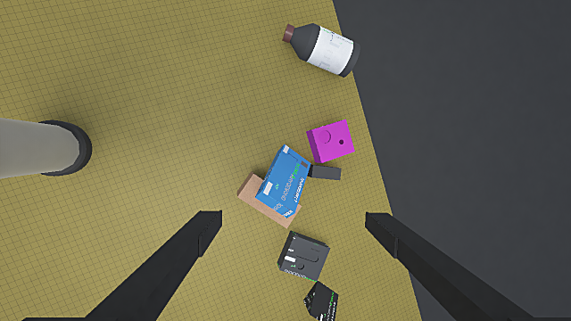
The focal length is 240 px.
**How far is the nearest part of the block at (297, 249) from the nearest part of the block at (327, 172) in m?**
0.12

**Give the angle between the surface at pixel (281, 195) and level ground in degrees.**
40

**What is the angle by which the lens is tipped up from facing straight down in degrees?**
13

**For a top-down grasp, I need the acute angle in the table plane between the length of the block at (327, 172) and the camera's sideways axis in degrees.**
7

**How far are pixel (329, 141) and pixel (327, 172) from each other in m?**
0.06

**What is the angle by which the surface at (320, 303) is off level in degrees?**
41

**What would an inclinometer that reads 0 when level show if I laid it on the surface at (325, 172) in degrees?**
0

